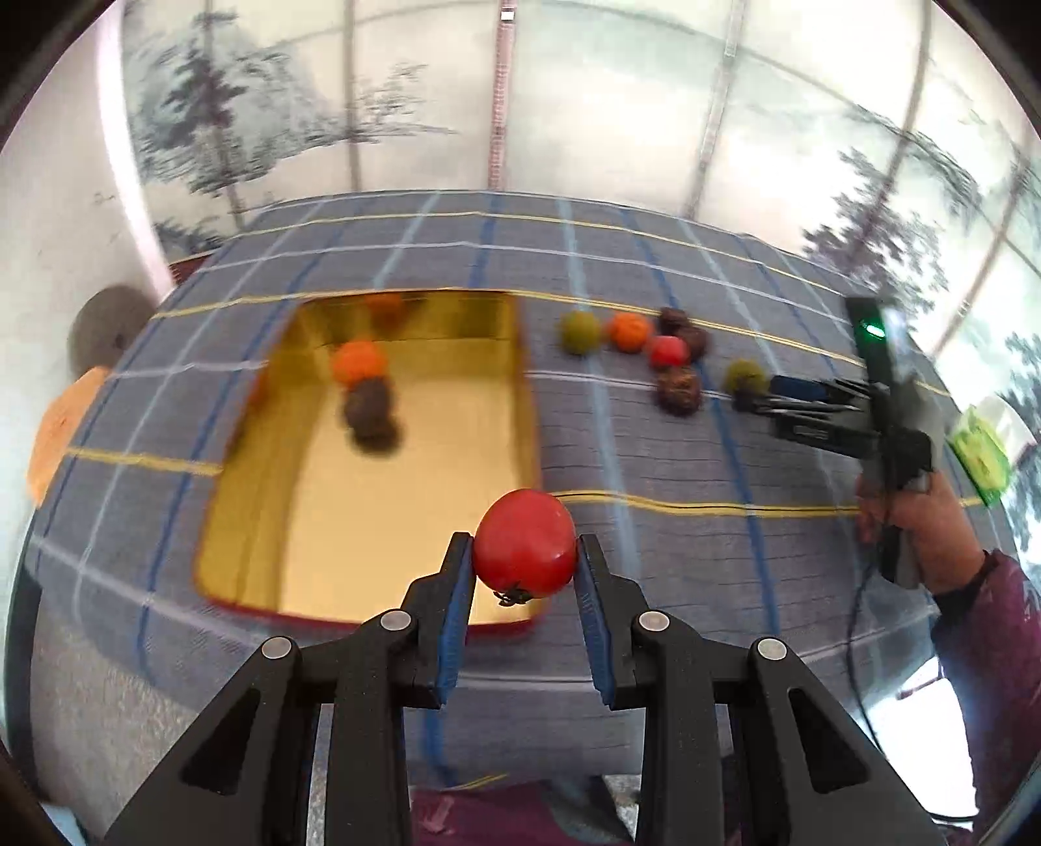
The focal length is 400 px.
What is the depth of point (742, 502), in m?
0.248
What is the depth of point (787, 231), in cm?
76.2
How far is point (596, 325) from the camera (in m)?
0.305
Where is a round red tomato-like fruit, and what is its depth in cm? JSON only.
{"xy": [526, 553], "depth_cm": 10.1}
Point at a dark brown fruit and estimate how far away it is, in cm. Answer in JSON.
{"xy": [677, 383], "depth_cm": 28.1}
